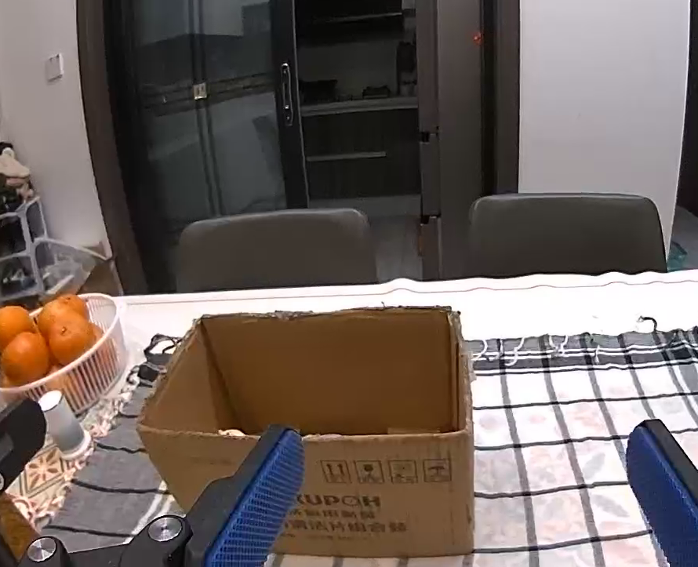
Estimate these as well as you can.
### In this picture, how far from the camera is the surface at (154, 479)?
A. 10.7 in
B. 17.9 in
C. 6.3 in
B.

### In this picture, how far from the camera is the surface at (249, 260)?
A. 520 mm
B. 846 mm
B.

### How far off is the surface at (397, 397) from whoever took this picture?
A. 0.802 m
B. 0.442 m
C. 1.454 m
B.

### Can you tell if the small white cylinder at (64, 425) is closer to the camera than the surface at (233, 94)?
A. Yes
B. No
A.

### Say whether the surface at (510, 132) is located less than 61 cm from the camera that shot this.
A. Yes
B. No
B.

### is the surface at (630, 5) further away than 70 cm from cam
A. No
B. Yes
B.

